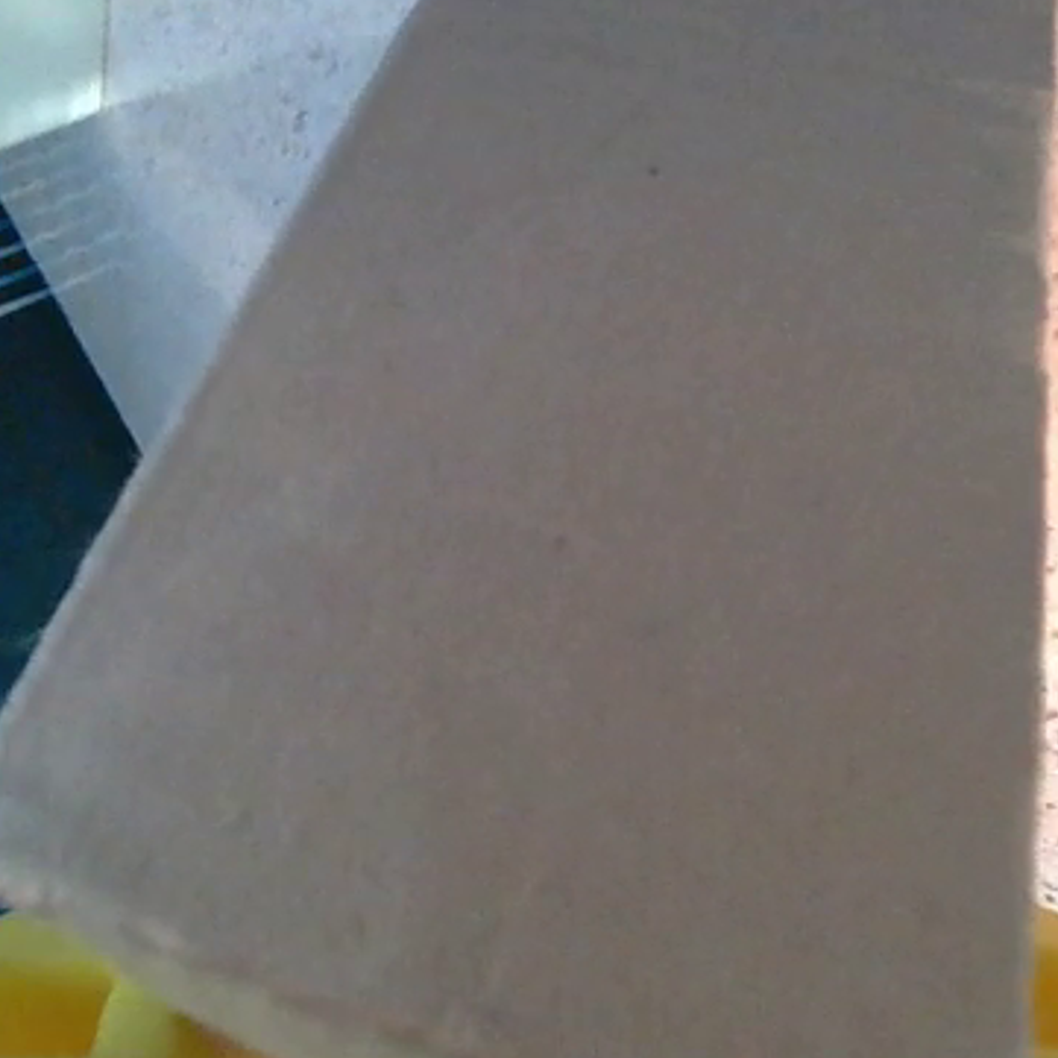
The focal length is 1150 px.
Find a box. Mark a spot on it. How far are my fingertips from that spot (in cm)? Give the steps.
Where the fingertips would meet: pixel (516, 901), depth: about 9.3 cm
Box: pixel (672, 526), depth: about 6.8 cm
Ahead = object depth - fingertip depth = 6.8 - 9.3 = -2.5 cm
Right of the fingertips: about 0.9 cm
Down from the fingertips: about -3.2 cm
Total distance = sqrt(ahead^2 + right^2 + down^2) = sqrt((-2.5)^2 + 0.9^2 + (-3.2)^2) = 4.2 cm
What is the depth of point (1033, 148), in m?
0.083
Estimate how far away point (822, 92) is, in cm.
8.6
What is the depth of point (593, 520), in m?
0.068
